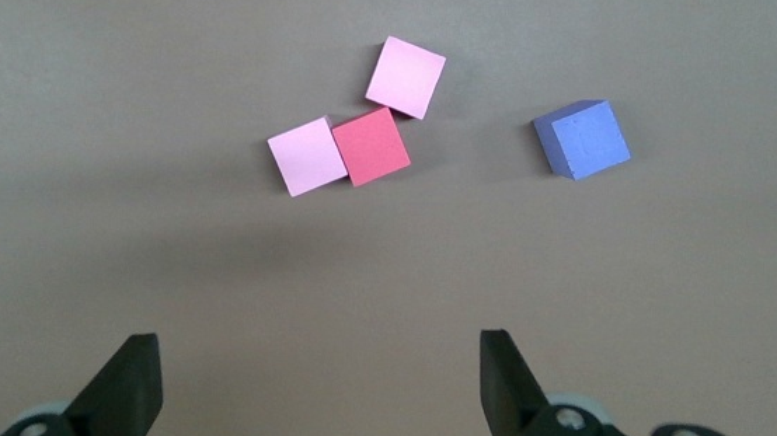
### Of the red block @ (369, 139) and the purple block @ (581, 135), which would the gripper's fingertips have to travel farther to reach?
The purple block

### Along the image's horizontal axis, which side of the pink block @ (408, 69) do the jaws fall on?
Left

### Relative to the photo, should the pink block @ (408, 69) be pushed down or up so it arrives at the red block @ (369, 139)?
Down

